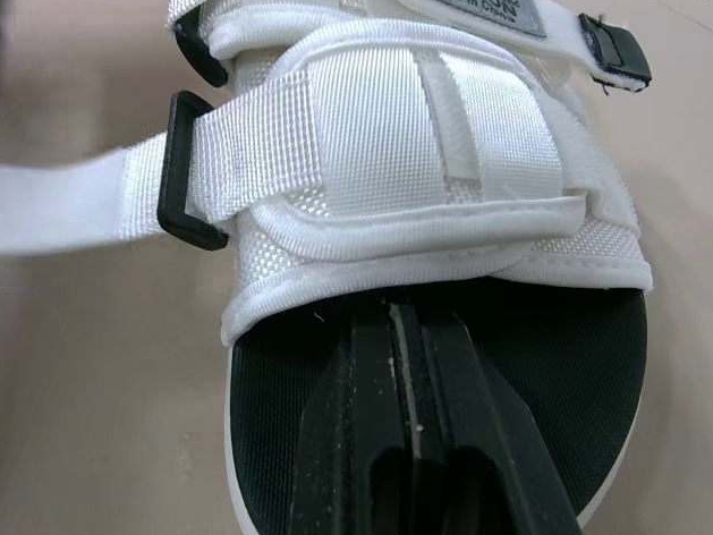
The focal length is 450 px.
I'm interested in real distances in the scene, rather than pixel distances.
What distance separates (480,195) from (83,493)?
11.0 centimetres

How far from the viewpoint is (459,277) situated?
82 mm

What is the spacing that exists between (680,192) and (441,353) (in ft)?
0.465

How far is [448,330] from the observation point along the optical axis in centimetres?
7.3

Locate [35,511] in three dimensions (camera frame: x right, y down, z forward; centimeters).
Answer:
(-7.3, 5.6, 10.0)

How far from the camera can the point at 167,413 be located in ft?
0.370

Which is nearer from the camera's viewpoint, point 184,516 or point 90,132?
point 184,516

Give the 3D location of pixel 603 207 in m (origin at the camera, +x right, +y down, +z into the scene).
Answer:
(0.054, -0.013, 0.096)

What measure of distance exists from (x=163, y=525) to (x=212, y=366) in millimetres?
38

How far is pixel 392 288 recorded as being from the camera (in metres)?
0.083

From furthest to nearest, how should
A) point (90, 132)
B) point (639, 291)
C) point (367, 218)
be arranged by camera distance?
point (90, 132), point (639, 291), point (367, 218)

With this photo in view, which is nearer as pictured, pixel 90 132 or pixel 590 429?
pixel 590 429

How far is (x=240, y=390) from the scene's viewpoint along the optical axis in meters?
0.093

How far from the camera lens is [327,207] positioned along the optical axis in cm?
7.8

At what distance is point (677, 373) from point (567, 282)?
0.049m

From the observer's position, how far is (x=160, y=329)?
12.8cm

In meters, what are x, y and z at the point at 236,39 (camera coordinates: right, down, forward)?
(-0.025, -0.048, 0.094)

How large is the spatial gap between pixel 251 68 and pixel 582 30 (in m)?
0.092

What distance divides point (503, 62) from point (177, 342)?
10.8cm

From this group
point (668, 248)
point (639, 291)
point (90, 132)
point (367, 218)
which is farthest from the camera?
point (90, 132)

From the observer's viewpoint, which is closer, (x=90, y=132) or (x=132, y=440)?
(x=132, y=440)

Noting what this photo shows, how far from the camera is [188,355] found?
123 millimetres

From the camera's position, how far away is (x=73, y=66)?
0.210 meters
